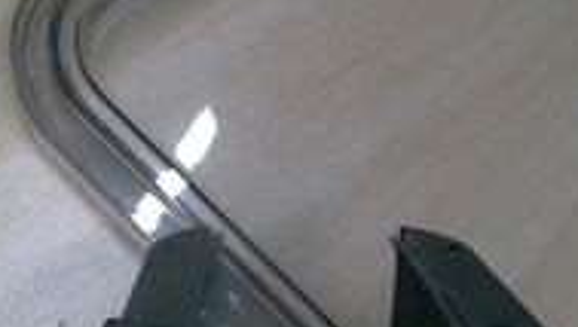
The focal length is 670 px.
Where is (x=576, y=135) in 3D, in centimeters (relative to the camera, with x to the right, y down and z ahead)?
(6.9, -0.6, 16.6)

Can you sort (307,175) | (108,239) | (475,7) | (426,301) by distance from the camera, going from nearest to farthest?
1. (426,301)
2. (108,239)
3. (307,175)
4. (475,7)

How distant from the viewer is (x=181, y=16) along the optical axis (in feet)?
0.471

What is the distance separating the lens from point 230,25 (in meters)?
0.147

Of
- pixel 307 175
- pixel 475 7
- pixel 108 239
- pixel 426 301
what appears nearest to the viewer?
pixel 426 301

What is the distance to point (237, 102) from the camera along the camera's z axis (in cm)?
13.7

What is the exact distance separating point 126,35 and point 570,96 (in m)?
0.109

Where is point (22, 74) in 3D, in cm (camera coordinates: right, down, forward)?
(-5.0, -1.7, 12.4)

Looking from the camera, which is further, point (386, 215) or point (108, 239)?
point (386, 215)

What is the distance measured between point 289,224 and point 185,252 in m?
0.042

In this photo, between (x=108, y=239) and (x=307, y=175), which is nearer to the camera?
(x=108, y=239)

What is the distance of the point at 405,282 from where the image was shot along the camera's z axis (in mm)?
90

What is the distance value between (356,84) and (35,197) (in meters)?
0.073

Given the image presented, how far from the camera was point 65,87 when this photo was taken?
12.5 cm

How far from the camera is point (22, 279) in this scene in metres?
0.105

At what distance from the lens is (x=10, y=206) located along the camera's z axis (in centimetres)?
11.1

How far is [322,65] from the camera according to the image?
0.492 feet

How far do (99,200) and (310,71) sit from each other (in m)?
0.056

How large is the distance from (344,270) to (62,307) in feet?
0.172

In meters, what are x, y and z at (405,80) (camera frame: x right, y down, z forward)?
(0.026, -0.018, 0.156)

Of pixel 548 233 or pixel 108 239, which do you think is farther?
pixel 548 233

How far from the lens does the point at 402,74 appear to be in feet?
0.515
